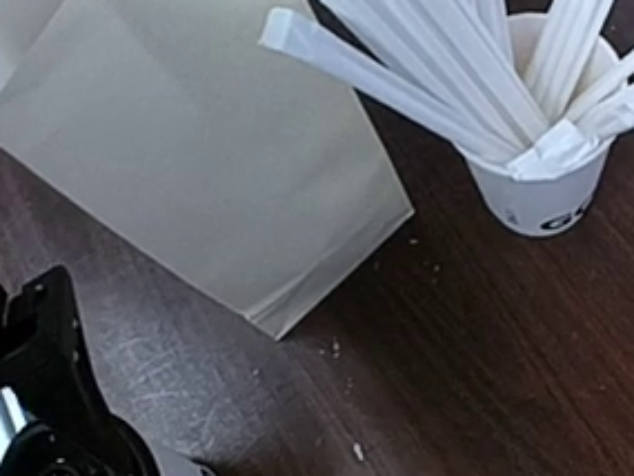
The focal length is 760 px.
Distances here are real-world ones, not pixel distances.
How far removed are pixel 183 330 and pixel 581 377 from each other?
236mm

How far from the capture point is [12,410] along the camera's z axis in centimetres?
47.7

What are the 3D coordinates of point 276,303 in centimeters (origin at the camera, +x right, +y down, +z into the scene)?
(-2.1, 3.5, 40.4)

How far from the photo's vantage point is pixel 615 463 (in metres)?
0.361

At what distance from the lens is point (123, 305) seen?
0.479 metres

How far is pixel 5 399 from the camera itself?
48.1 centimetres

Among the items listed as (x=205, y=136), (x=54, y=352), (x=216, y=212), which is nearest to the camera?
(x=54, y=352)

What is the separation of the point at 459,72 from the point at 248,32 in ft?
0.296

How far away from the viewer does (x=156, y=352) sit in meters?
0.461

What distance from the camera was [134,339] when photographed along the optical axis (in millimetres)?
468

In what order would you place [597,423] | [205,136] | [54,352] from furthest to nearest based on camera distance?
[597,423]
[205,136]
[54,352]

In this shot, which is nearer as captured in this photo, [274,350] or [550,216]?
[550,216]

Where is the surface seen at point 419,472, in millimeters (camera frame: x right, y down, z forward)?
(53, 127, 391)

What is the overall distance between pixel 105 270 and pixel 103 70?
0.283m

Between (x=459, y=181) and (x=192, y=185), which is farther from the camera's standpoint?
(x=459, y=181)

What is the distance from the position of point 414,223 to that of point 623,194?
4.87 inches

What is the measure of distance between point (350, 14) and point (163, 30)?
0.066m

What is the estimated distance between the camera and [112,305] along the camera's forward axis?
0.482 meters

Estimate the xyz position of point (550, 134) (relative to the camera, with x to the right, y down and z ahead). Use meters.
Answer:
(0.101, -0.044, 0.316)

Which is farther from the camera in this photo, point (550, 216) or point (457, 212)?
point (457, 212)

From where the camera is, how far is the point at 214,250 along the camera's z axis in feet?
1.087

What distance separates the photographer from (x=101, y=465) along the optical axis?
309 mm

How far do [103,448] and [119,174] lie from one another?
0.122 metres
